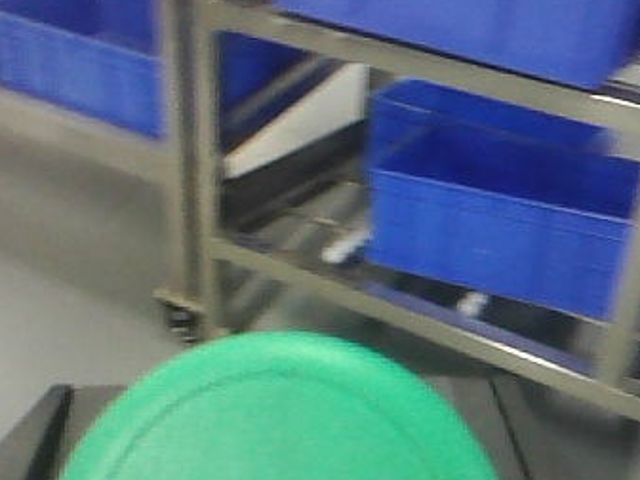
How far is the surface at (73, 256) located from the surface at (14, 362), in cm? Use a full sentence.
As the crow flies, the surface at (73, 256) to the surface at (14, 362) is 31 centimetres.
Depth estimate for the surface at (75, 172), please. Give it in cm. Use a full sentence.
The estimated depth of the surface at (75, 172) from the camera is 212 centimetres.
Which of the two, the surface at (442, 420) or the surface at (73, 256), is further from the camera? Use a full sentence.
Of the surface at (442, 420) and the surface at (73, 256), the one with the larger depth is the surface at (73, 256).
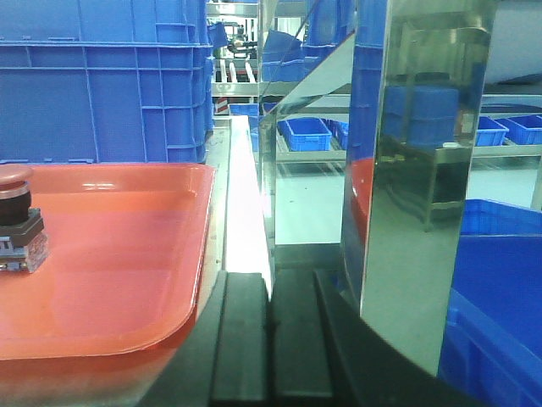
How far is the surface at (409, 299) located from the surface at (171, 114), in cm? Use a full sentence.
As the crow flies, the surface at (409, 299) to the surface at (171, 114) is 43 centimetres.
Depth estimate for the surface at (165, 138), please. Give it in cm. Use a full sentence.
The estimated depth of the surface at (165, 138) from the camera is 56 centimetres.
Which of the two, the surface at (67, 363) or the surface at (394, 271), is further from the camera? Use a full sentence.
Of the surface at (67, 363) and the surface at (394, 271), the one with the larger depth is the surface at (67, 363).
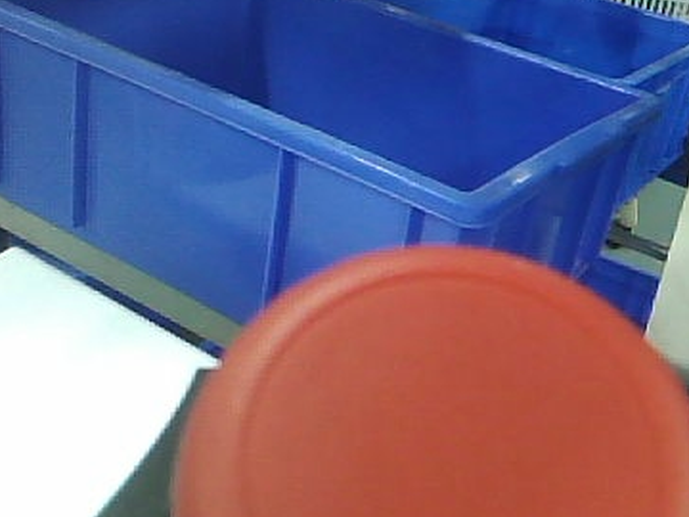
How far is the surface at (18, 337) located from the surface at (324, 22), in cm? Use a full sentence.
As the crow flies, the surface at (18, 337) to the surface at (324, 22) is 46 centimetres.
Depth estimate for the surface at (538, 351), please. Give it in cm. Use a full sentence.
The estimated depth of the surface at (538, 351) from the camera is 8 centimetres.
Which of the two, the surface at (628, 39) or the surface at (324, 22), is further from the camera? Use a full sentence.
Of the surface at (628, 39) and the surface at (324, 22), the one with the larger depth is the surface at (628, 39).
